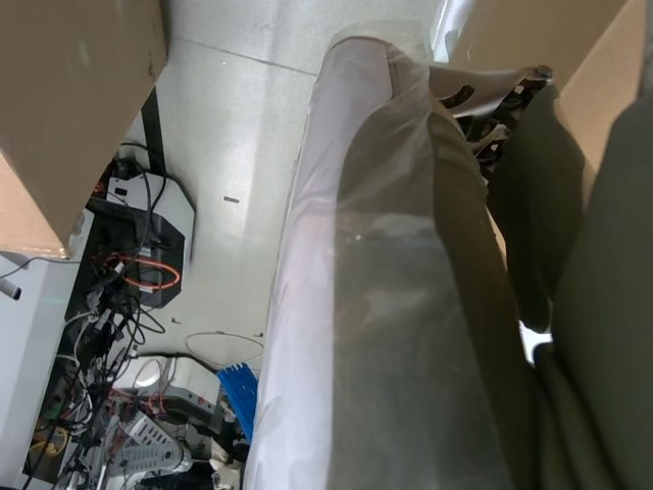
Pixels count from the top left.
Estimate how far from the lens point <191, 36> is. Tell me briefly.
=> Maybe 73.1 cm.
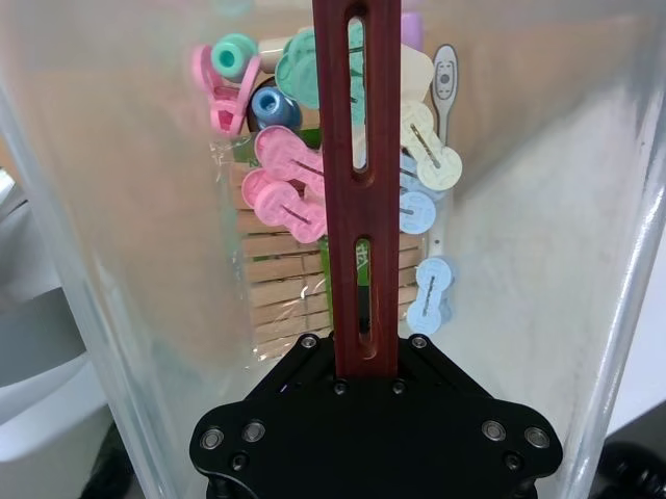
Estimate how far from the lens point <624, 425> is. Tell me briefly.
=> Maybe 43.6 cm.
